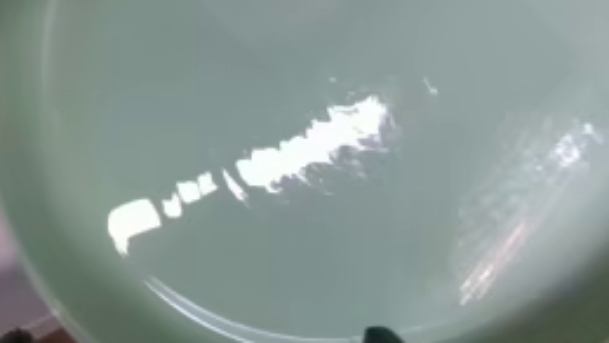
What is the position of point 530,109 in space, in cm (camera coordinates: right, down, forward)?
(5.8, -1.7, 20.9)

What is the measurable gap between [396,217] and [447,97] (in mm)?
37

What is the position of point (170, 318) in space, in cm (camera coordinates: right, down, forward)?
(-4.0, 4.3, 22.5)

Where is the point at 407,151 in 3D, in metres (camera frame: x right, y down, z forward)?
(0.027, -0.006, 0.212)

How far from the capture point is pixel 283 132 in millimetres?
208

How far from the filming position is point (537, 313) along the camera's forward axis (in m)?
0.233

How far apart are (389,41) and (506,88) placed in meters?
0.033

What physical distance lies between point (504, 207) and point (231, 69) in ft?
0.275

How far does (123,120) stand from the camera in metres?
0.203

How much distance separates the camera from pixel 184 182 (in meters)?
0.211

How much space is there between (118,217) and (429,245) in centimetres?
8.8

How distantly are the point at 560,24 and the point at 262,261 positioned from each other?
10.1cm

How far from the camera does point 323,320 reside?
0.231 metres

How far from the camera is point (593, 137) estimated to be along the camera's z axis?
21.3 cm

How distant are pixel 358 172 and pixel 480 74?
41mm

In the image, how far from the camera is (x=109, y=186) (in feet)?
0.688

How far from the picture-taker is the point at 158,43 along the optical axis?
196mm

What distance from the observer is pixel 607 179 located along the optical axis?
0.716 ft
